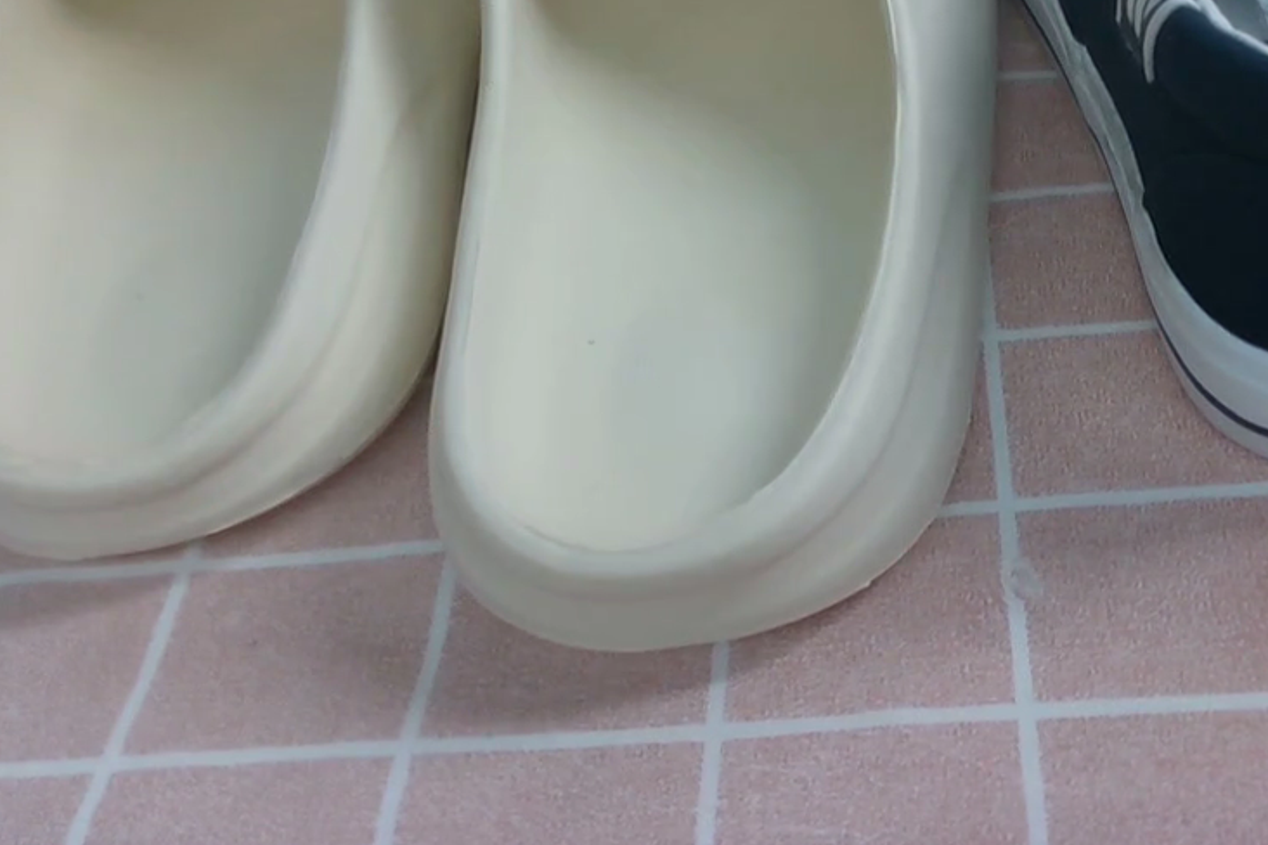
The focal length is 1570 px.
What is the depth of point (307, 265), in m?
0.279
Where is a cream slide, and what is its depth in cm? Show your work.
Pixel: (718, 274)
Opposite edges: (469, 166), (985, 211)
Size in the image = √((985 - 469)² + (211 - 166)²) = 518 px
True size ≈ 9.7 cm
Distance from the camera = focal length · true size / size in the image = 1570 · 9.7 / 518 = 29.4 cm
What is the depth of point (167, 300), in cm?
30.3
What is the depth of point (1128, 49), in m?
0.265
